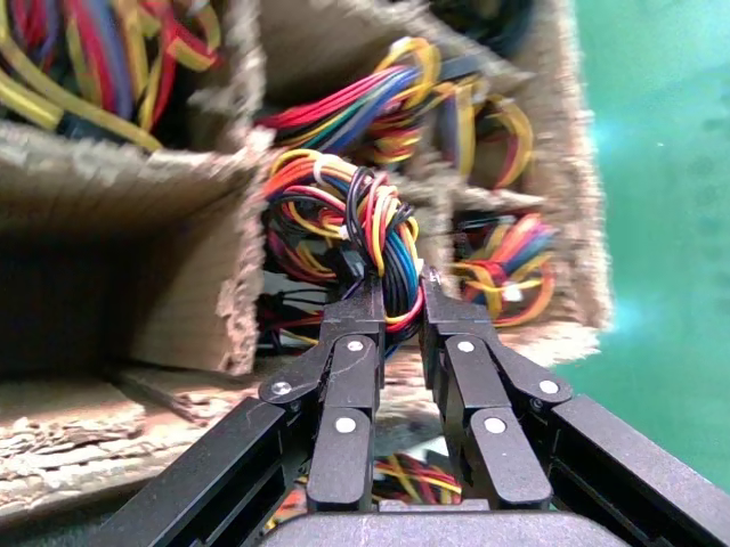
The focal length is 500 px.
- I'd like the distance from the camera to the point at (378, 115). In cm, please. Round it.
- 22 cm.
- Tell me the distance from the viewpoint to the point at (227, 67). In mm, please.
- 199 mm.
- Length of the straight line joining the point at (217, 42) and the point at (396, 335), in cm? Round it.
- 14 cm.
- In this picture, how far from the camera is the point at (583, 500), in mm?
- 90 mm.
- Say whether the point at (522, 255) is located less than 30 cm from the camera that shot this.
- Yes.
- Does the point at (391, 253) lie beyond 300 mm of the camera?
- No.
